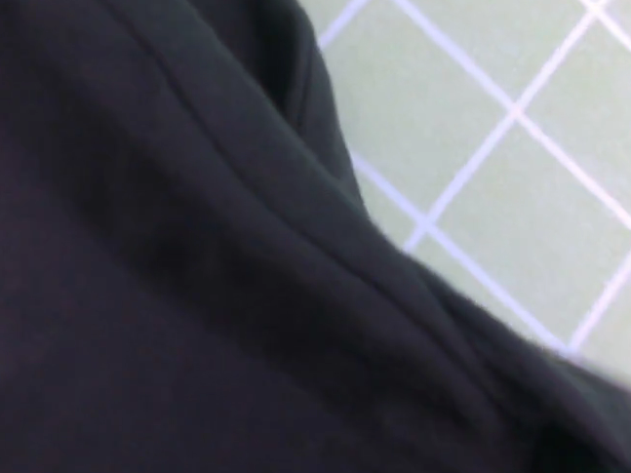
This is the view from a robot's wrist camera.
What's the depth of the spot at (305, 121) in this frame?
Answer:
7.8in
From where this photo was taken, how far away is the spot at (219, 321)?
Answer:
7.5in
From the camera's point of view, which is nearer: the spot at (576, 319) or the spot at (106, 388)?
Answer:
the spot at (106, 388)
